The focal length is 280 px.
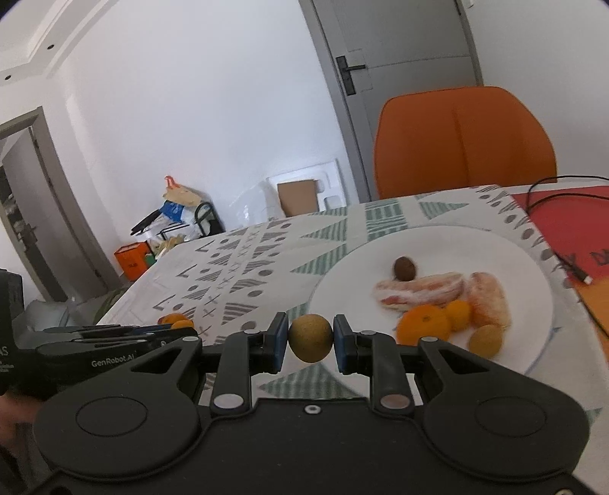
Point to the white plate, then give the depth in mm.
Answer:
(506, 247), 223 mm

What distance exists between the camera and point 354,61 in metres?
1.28

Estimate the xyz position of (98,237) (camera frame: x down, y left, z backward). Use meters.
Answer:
(-0.138, 2.064, -2.164)

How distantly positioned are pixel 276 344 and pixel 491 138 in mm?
722

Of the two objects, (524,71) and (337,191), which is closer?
(524,71)

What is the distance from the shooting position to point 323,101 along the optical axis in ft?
4.74

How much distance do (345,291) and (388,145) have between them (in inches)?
18.08

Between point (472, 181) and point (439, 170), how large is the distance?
0.10 meters

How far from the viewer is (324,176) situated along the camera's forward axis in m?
1.66

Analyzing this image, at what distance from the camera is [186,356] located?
0.248ft

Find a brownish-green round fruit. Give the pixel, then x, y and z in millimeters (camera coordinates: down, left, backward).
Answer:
(310,337), at (36, 1, -117)

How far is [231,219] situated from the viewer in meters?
1.97

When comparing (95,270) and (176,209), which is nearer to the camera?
(176,209)

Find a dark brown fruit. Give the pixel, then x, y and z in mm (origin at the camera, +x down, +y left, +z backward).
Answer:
(405,268), at (16, -90, -269)

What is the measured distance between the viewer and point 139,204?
2.05 meters

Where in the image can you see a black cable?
[563,259]

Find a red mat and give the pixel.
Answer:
(571,224)

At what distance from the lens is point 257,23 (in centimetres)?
122.8

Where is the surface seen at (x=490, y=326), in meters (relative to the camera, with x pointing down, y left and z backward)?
(0.054, -0.128, -0.172)

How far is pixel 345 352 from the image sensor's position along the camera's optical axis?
0.09 meters

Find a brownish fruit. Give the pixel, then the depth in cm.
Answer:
[485,340], 16.7 cm

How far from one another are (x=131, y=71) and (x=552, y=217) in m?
2.40
